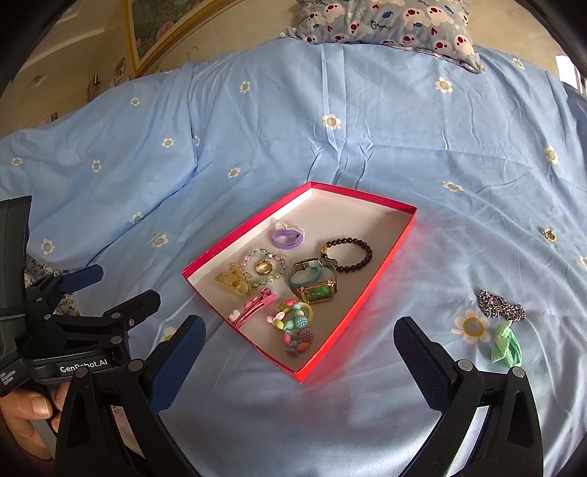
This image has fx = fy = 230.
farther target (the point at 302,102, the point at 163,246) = the point at 302,102
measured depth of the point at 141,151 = 62.1 cm
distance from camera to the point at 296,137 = 55.2 cm
